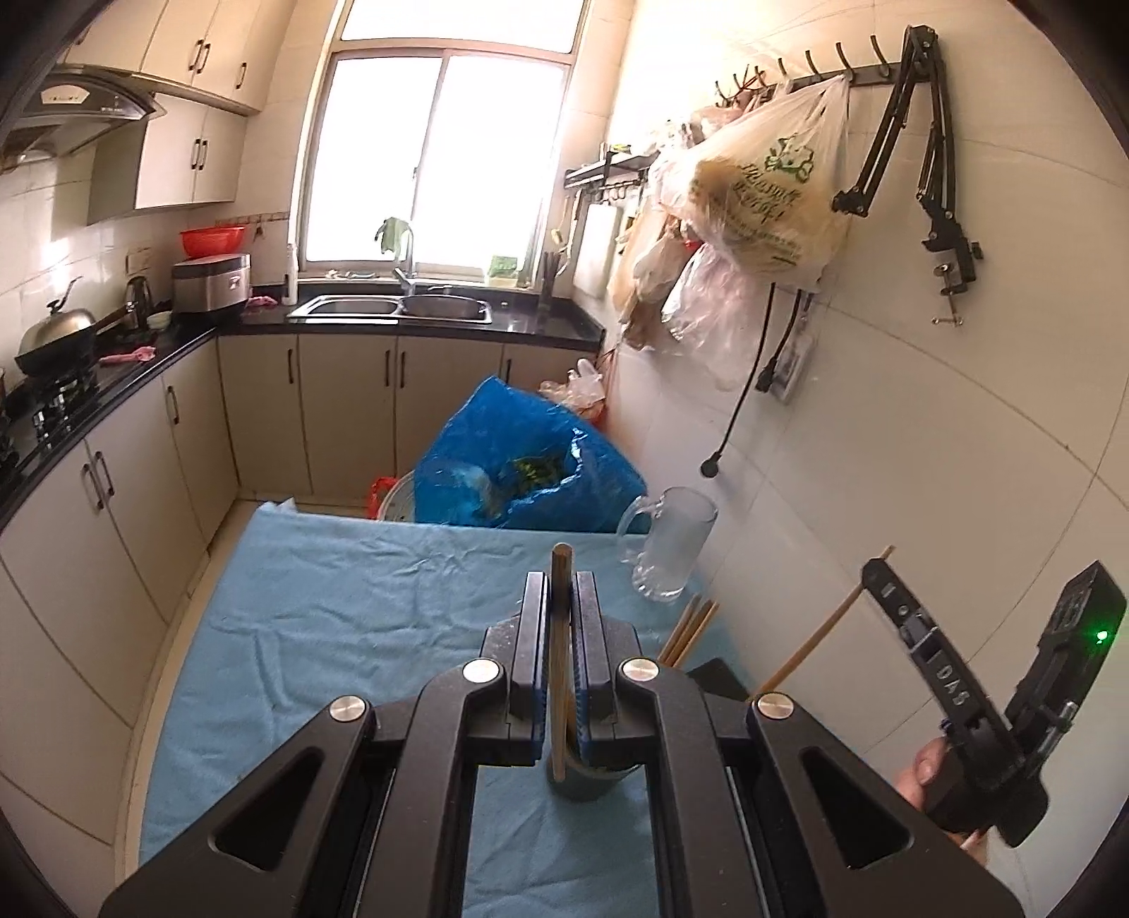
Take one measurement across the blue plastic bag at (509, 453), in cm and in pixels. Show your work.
Real size ≈ 40.7 cm
Endpoints: (430, 448), (629, 462)
Size in pixels = √((629 - 430)² + (462 - 448)²) = 199 px
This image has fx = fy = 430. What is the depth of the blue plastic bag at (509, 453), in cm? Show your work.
Distance from the camera = focal length × real size / size in pixels = 430 × 40.7 / 199 = 87.9 cm
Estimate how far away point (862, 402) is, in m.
0.470
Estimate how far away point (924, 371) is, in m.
0.368
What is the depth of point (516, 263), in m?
1.835
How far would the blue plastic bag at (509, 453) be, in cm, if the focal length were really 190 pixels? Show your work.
Distance from the camera = focal length × real size / size in pixels = 190 × 40.7 / 199 = 38.9 cm
